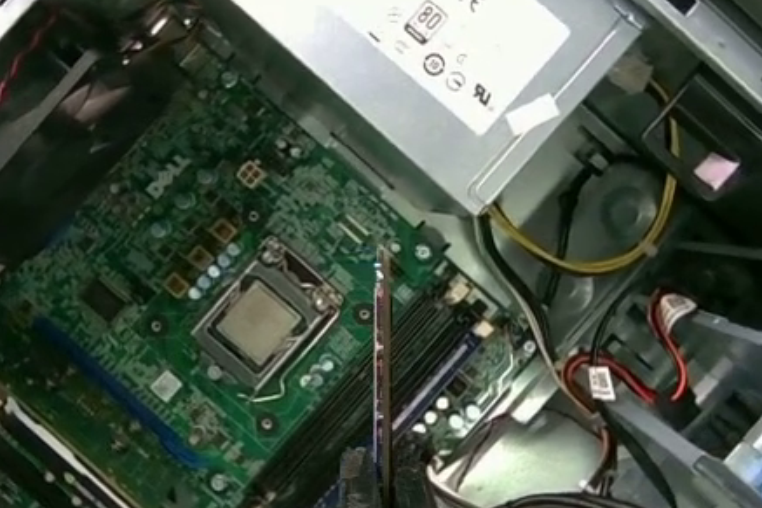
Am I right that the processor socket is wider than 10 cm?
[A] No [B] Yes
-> [A]
